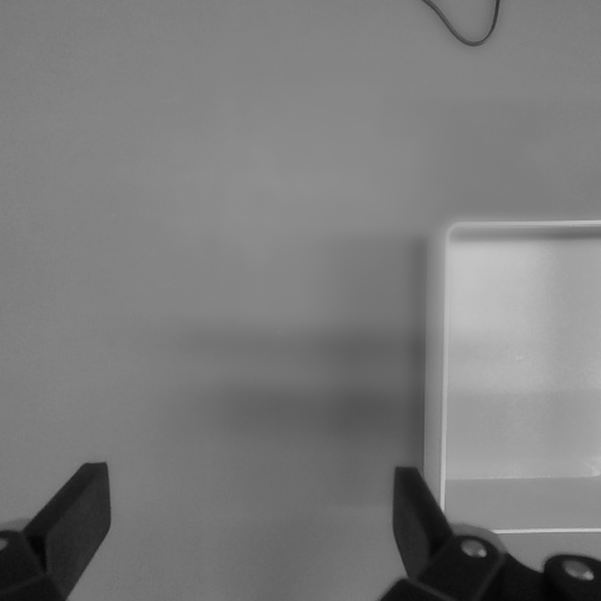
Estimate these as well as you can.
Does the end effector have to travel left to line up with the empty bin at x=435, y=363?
nope

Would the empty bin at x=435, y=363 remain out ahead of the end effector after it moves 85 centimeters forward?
nope

